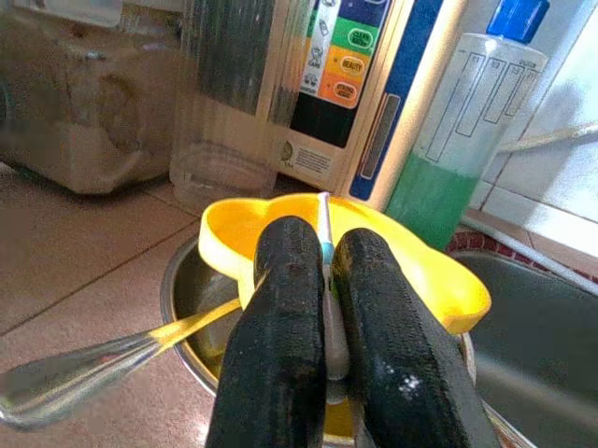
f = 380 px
Which of these is closer to the viewer: the spot at pixel column 575, row 416 or the spot at pixel column 203, row 52?

The spot at pixel column 203, row 52

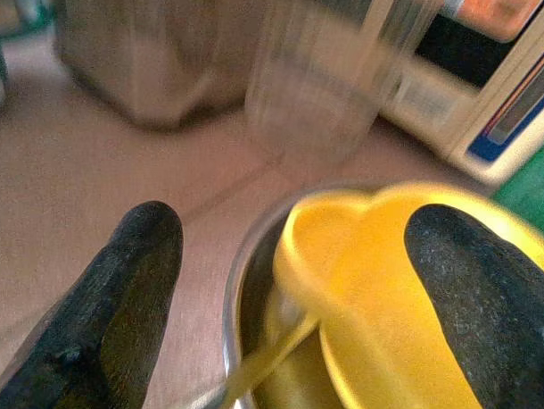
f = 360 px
Which of these is closer to the viewer: the metal dish @ column 238, row 302 or the spot at pixel column 178, row 86?

The metal dish @ column 238, row 302

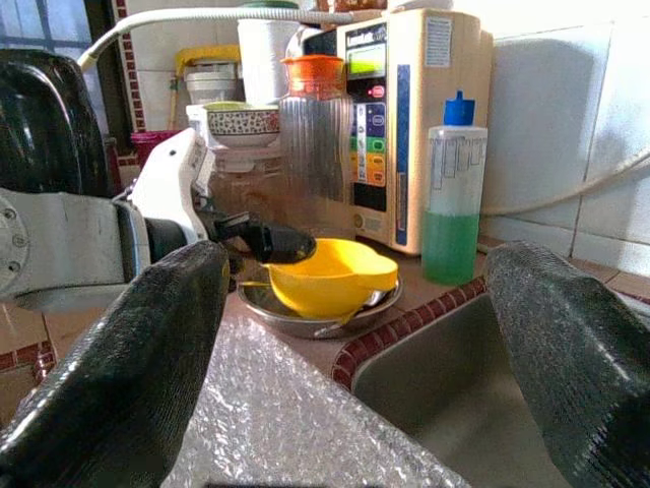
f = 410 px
Which of these is closer to the viewer: the spot at pixel column 330, row 407 or the spot at pixel column 453, row 400?

The spot at pixel column 330, row 407

